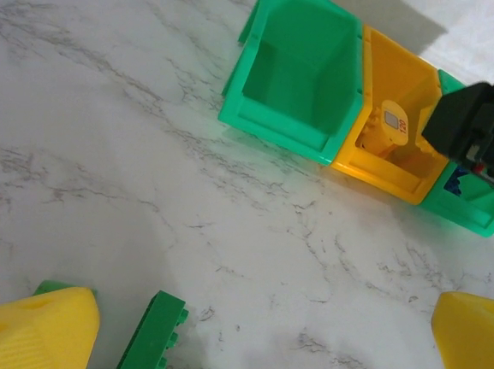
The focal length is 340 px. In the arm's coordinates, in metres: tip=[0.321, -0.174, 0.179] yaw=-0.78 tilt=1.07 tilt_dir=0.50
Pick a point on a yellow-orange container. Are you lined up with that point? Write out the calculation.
Yellow-orange container: pixel (385, 153)
Spot straight below the gripper: (162, 343)
Gap right in the picture ≈ 0.210 m
Gap up in the picture ≈ 0.205 m
Picture right, in the arm's axes = (cos(yaw), sin(yaw)) = (cos(-0.78), sin(-0.78)) = (0.711, -0.703)
Picture up, in the arm's axes = (-sin(yaw), cos(yaw)) = (0.703, 0.711)
Move = gap right · picture right + gap up · picture up = 0.210 · (0.711, -0.703) + 0.205 · (0.703, 0.711) = (0.293, -0.002) m
Target = tip + move = (0.321, -0.174) + (0.293, -0.002) = (0.614, -0.176) m
Length of the move = √(0.293² + (-0.002)²) = 0.293 m
Lined up (within 0.02 m)? 0.293 ≥ 0.02, so no
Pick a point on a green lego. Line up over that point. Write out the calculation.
Green lego: pixel (141, 360)
Spot straight below the gripper: (162, 343)
Gap right in the picture ≈ -0.011 m
Gap up in the picture ≈ -0.011 m
Picture right, in the arm's axes = (cos(yaw), sin(yaw)) = (cos(-0.78), sin(-0.78)) = (0.711, -0.703)
Picture up, in the arm's axes = (-sin(yaw), cos(yaw)) = (0.703, 0.711)
Move = gap right · picture right + gap up · picture up = -0.011 · (0.711, -0.703) + (-0.011) · (0.703, 0.711) = (-0.016, 0.000) m
Target = tip + move = (0.321, -0.174) + (-0.016, 0.000) = (0.305, -0.174) m
Length of the move = √((-0.016)² + 0.000²) = 0.016 m
Lined up already (within 0.02 m)? 0.016 < 0.02, so yes
